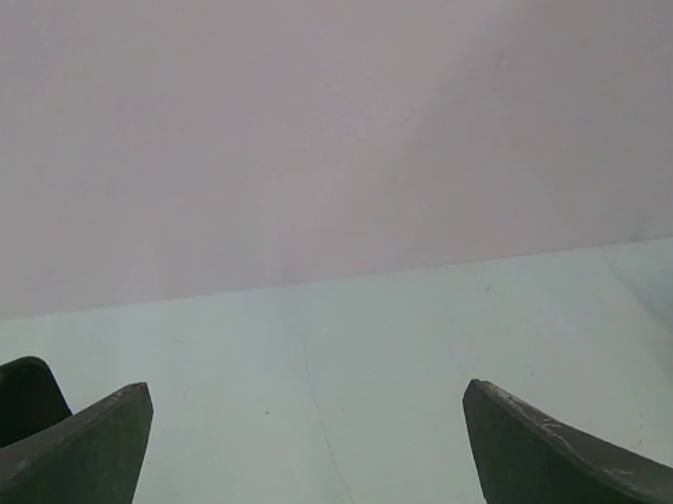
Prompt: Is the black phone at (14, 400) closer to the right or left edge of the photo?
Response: left

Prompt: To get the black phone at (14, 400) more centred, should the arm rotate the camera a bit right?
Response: no

